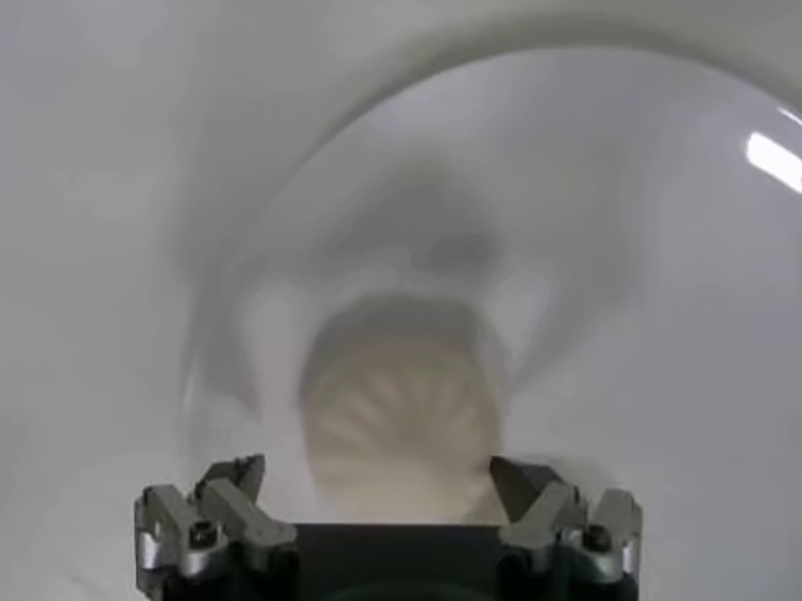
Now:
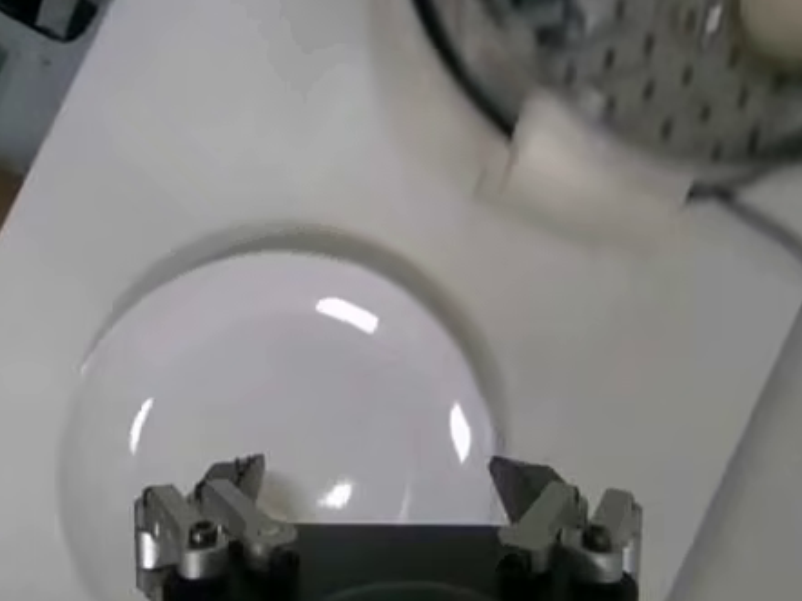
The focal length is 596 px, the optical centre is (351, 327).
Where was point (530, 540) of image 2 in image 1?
on the gripper
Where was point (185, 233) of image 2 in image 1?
[266, 126]
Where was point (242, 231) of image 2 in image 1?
[354, 87]
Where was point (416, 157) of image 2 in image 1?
out of view
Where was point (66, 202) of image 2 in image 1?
[65, 150]
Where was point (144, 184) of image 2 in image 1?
[171, 72]
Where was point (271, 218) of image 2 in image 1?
[393, 47]
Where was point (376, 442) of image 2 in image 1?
[699, 352]
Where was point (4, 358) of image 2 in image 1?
[70, 428]
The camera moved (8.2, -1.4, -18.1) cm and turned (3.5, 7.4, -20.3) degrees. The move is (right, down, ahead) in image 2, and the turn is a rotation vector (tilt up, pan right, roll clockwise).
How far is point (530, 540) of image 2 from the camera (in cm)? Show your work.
Match in image 1: it moves with the camera, so can't triangulate
Depth by eye ≈ 15.0 cm
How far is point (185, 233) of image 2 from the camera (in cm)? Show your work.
Match in image 1: (266, 126)
Lens distortion: small
Corrected for the turn = (266, 126) rotated by (-3.5, -7.4, 20.3) degrees = (259, 131)
Shift in y = 131 - 233 = -102 px
Pixels from centre = 131 - 327 = -196 px
Depth = (focal length × move down - pixels from centre × move ahead) / shift = (596 × (-1.4) - (-196) × (-18.1)) / (-102) = (-834.4 - 3547.6) / (-102) = -4382 / (-102) = 43.0 cm
